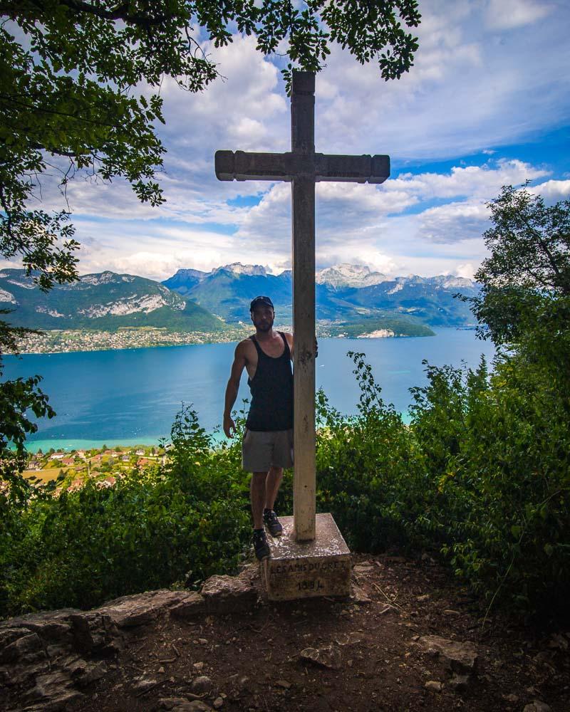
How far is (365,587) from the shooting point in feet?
12.0

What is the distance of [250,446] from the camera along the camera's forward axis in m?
3.72

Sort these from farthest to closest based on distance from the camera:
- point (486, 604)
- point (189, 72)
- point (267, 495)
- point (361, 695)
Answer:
point (189, 72)
point (267, 495)
point (486, 604)
point (361, 695)

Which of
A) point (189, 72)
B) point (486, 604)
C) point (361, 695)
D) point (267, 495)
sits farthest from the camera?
point (189, 72)

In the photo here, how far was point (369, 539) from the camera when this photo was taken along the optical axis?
15.1 feet

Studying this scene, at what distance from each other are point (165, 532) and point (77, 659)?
1513 mm

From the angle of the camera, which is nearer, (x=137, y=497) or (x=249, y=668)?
(x=249, y=668)

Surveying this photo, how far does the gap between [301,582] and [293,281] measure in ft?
8.07

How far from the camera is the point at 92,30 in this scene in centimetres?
404

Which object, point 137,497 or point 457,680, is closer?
point 457,680

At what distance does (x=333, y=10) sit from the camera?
430 cm

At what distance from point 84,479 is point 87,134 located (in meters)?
6.30

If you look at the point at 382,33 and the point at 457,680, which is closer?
the point at 457,680

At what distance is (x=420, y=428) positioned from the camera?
5312 mm

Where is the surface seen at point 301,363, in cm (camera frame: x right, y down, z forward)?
(14, 6, 352)

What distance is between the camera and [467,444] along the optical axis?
3.21 metres

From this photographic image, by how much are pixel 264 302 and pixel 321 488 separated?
8.39ft

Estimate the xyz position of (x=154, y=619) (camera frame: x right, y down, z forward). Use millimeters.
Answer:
(-984, 1982, 3141)

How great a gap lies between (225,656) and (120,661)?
2.26ft

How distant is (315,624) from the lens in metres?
3.10

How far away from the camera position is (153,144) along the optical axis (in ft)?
12.2

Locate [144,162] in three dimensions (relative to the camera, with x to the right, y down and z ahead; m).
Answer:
(-1.57, -2.16, 4.67)

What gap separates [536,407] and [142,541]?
372 centimetres
